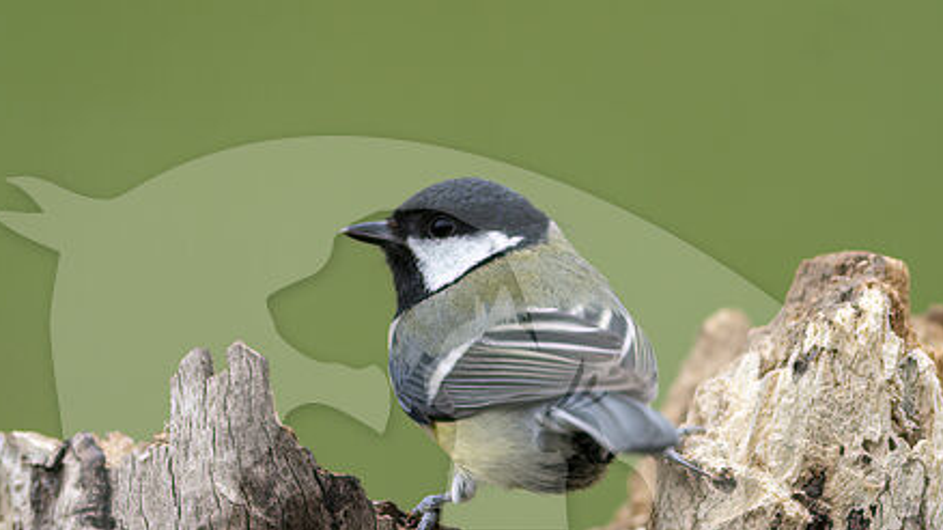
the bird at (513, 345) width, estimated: 0.047 m.
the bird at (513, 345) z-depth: 0.367 m.
